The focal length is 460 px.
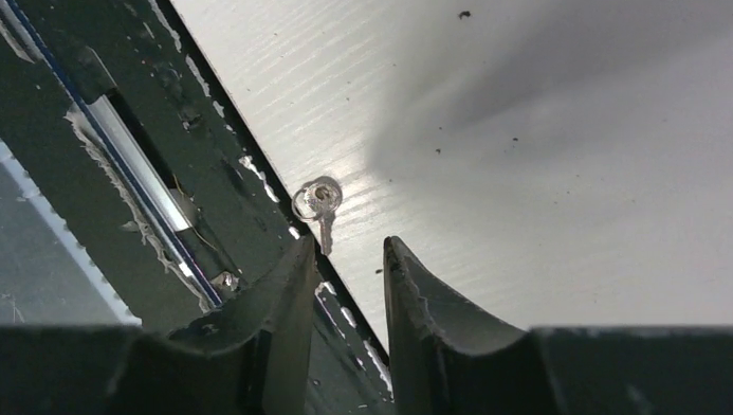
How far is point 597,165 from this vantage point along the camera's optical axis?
0.528ft

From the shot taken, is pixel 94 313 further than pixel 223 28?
Yes

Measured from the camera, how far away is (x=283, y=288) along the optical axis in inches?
3.84

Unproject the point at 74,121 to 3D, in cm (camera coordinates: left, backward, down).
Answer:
(13.2, -20.0, -3.9)

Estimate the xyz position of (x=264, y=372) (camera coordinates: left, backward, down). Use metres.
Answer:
(0.016, -0.072, 0.026)

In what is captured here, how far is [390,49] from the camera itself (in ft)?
0.53

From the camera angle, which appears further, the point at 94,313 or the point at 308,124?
the point at 94,313

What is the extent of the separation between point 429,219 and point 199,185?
10.3 cm

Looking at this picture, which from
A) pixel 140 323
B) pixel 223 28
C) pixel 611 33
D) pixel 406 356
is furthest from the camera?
pixel 140 323

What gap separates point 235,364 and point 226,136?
0.488ft

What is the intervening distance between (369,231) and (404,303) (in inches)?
3.68

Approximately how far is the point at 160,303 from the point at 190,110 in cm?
10.5

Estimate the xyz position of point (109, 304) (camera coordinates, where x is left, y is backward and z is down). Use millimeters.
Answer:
(140, -245, 53)

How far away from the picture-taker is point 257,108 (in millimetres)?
182

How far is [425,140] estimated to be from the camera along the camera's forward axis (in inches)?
6.76

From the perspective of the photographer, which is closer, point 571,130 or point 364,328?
point 571,130

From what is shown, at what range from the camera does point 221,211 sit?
20.5 centimetres

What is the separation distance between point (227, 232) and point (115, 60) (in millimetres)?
87

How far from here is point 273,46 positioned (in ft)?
0.56

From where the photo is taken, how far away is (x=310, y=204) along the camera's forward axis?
0.19 m

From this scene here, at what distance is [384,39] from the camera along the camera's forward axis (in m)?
0.16

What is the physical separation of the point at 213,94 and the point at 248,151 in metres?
0.03

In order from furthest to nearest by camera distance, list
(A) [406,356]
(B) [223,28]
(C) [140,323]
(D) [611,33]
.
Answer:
1. (C) [140,323]
2. (B) [223,28]
3. (D) [611,33]
4. (A) [406,356]
